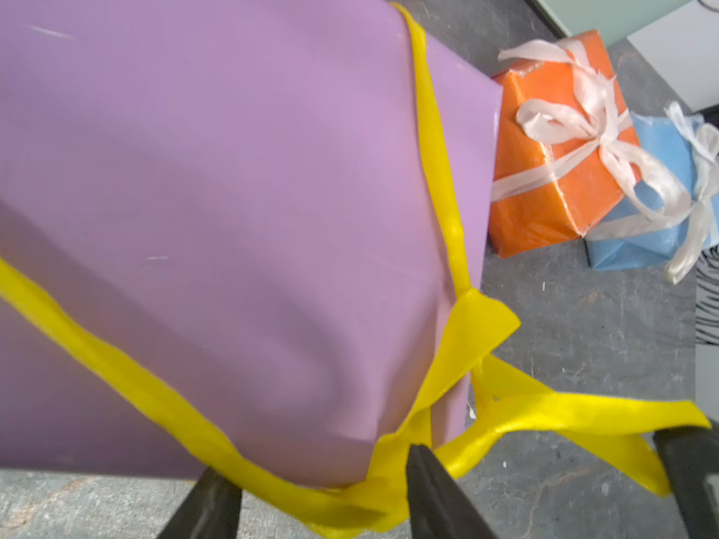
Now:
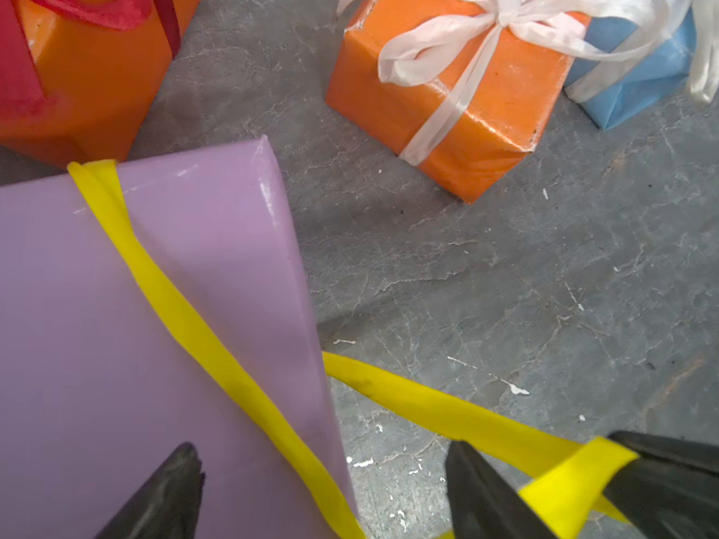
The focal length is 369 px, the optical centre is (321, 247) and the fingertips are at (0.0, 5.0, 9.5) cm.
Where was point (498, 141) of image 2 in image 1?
[564, 215]
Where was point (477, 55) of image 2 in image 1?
[577, 150]
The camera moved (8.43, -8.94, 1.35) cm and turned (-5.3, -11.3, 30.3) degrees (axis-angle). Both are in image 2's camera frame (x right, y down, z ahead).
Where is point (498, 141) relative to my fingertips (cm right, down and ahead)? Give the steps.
In image 1: (564, 215)
Lens distortion: small
Without the rotation = (564, 215) rotated by (5.3, 11.3, -30.3) degrees = (619, 10)
Disparity in y = 10 - 141 = -131 px
Pixels from centre = 10 - 247 = -237 px
Depth = (focal length · move down - pixels from centre · move ahead) / disparity = (369 · (-8.94) - (-237) · 1.35) / (-131) = (-3298.86 - (-319.95)) / (-131) = -2978.91 / (-131) = 22.7 cm
Right of the camera ≈ 10.9 cm
Down from the camera ≈ -6.1 cm
From the fingertips = (right, down, depth) - fingertips = (10.9, -6.1, 22.7) - (0.0, 5.0, 9.5) = (10.9, -11.1, 13.2) cm
Between the fingers? no
